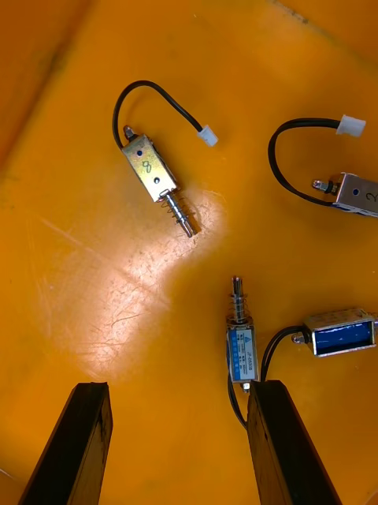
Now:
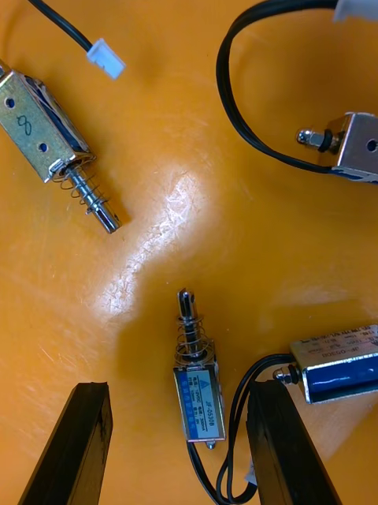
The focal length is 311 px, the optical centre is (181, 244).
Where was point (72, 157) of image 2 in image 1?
[173, 188]
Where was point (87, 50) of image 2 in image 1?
[198, 130]
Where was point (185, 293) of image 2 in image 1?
[237, 278]
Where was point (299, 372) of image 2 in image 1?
[309, 335]
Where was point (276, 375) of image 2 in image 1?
[294, 338]
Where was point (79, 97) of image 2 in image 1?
[174, 150]
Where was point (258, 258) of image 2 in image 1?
[284, 259]
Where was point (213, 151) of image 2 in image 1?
[258, 189]
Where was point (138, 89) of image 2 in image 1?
[213, 148]
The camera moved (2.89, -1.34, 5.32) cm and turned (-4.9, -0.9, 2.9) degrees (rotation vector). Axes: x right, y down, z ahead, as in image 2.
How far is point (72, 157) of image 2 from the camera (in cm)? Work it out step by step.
Same point in image 1: (173, 188)
Lens distortion: small
Corrected for the turn = (173, 188) rotated by (4.9, 0.9, -2.9) degrees = (174, 160)
Parallax in x = 174 - 72 = 102 px
Pixels from centre = 174 - 181 = -7 px
Depth = (focal length × move right - pixels from centre × move ahead) / parallax = (311 × 2.89 - (-7) × 5.32) / 102 = (898.79 - (-37.24)) / 102 = 936.03 / 102 = 9.2 cm
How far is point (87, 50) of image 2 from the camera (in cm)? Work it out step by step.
Same point in image 1: (198, 130)
Lens distortion: small
Corrected for the turn = (198, 130) rotated by (4.9, 0.9, -2.9) degrees = (197, 98)
Parallax in x = 197 - 87 = 110 px
Pixels from centre = 197 - 181 = 16 px
Depth = (focal length × move right - pixels from centre × move ahead) / parallax = (311 × 2.89 - 16 × 5.32) / 110 = (898.79 - 85.12) / 110 = 813.67 / 110 = 7.4 cm
